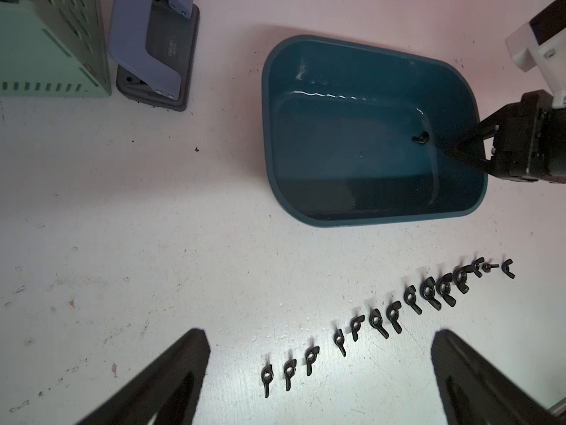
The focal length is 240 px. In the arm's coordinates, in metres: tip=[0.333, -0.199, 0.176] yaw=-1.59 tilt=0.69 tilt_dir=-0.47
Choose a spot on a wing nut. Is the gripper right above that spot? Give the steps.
Wing nut: at (421, 139)
Where the gripper would land: (266, 283)
Offset right in the image ≈ 0.201 m
Offset up in the image ≈ 0.169 m
Image right, in the arm's axes = (cos(yaw), sin(yaw)) = (cos(-1.59), sin(-1.59)) = (-0.019, -1.000)
Image up, in the arm's axes = (-sin(yaw), cos(yaw)) = (1.000, -0.019)
Move = offset right · image right + offset up · image up = 0.201 · (-0.019, -1.000) + 0.169 · (1.000, -0.019) = (0.165, -0.204) m
New position = tip + move = (0.333, -0.199) + (0.165, -0.204) = (0.498, -0.403) m
Length of the move = √(0.165² + (-0.204)²) = 0.262 m
Lined up (within 0.02 m)? 0.262 ≥ 0.02, so no
